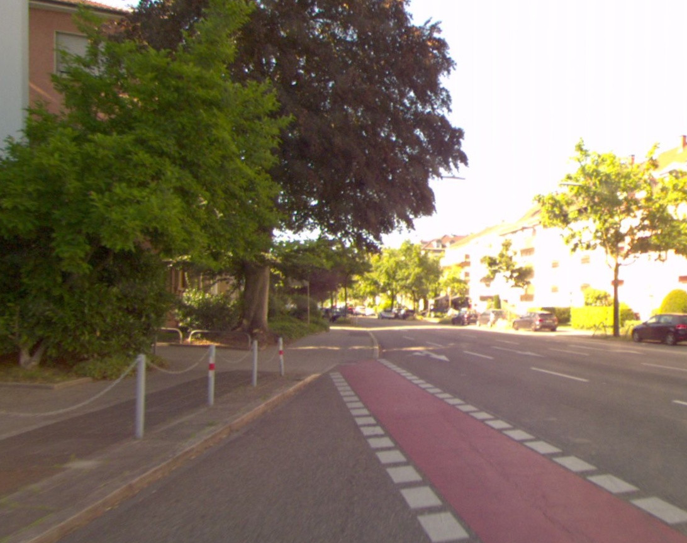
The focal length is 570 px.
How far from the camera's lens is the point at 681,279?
127 feet

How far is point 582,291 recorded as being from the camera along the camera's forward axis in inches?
2122

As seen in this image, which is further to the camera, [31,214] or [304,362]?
[304,362]

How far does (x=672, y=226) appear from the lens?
28.2 meters

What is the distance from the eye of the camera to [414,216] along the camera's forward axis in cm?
2102

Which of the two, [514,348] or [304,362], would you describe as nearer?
[304,362]

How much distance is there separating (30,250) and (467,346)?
15.9 metres

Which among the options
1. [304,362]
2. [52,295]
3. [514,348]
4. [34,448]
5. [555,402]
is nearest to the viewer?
[34,448]

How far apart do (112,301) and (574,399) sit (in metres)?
8.91

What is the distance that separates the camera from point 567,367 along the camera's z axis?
14570 mm

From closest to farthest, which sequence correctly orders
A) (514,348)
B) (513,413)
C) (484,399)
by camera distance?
(513,413)
(484,399)
(514,348)

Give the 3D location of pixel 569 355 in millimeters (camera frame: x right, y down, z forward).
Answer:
(7480, 2735, 17483)

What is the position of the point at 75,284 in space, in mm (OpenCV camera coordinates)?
(-4618, 291, 11980)

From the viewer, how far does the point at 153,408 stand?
9689mm

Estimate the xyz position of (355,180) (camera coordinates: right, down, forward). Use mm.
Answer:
(608, -2727, 17957)

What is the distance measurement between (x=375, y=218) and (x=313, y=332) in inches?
485

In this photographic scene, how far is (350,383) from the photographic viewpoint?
1315 cm

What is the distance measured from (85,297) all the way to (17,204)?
291 cm

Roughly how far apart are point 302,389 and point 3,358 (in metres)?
5.05

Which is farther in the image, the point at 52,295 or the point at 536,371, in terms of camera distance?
the point at 536,371

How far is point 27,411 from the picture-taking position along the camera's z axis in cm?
954

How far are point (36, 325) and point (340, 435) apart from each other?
655cm

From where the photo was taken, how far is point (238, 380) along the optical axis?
13.0m
